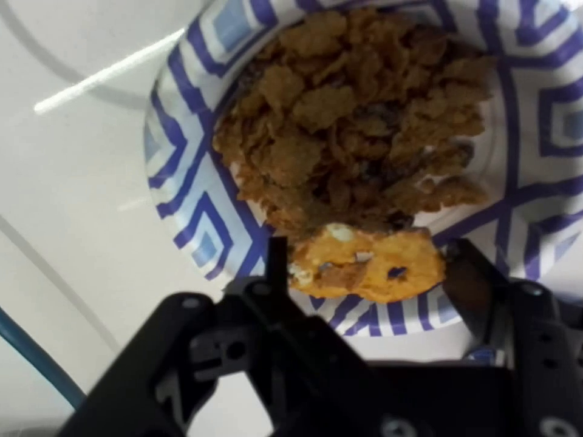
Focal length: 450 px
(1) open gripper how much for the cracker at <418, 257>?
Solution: ~3.1 centimetres.
